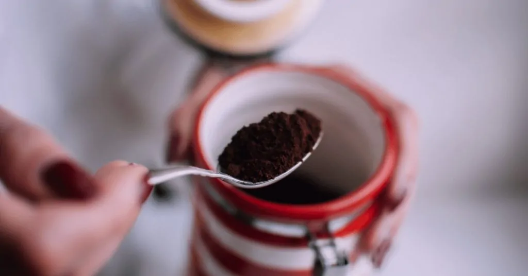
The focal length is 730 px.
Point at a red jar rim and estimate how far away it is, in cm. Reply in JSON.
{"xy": [312, 209], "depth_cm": 38.8}
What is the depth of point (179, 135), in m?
0.505
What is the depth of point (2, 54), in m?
0.527
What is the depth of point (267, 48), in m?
0.549
